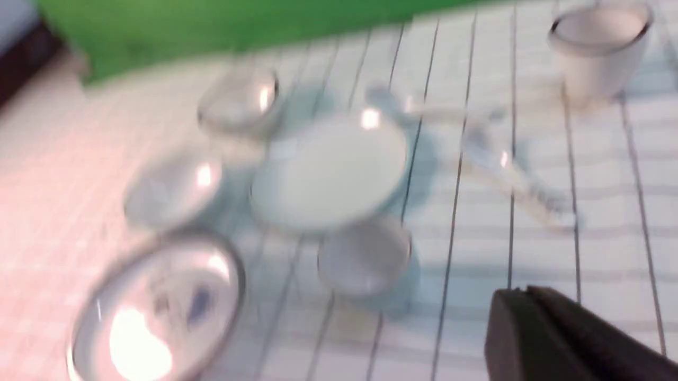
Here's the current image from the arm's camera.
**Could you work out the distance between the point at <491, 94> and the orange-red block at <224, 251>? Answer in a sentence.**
This image doesn't seem to have an orange-red block in it.

**The point at <66, 307> — depth? Answer in a sentence.**
From where the picture was taken, the point at <66, 307> is about 52.2 centimeters away.

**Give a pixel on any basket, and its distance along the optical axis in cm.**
This photo doesn't show any basket.

**Estimate the distance between the camera and the cup at <365, 257>. Answer in a sentence.**
The image puts the cup at <365, 257> at a depth of 39.6 centimeters.

